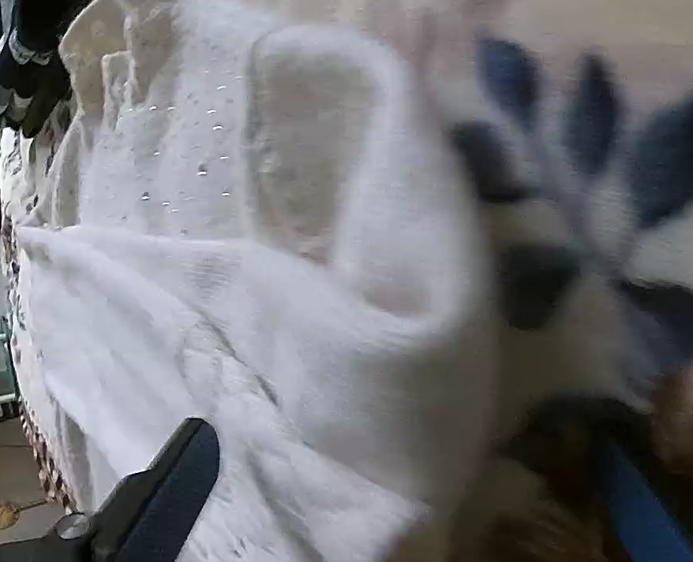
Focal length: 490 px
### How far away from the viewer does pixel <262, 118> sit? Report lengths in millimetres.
It's roughly 157 mm from the lens.

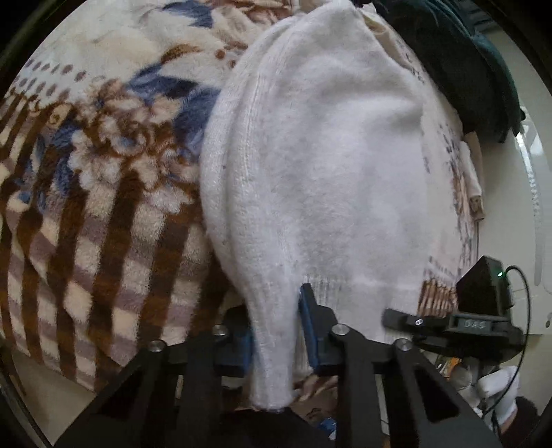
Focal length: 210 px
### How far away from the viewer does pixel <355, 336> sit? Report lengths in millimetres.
It's roughly 75 mm from the lens.

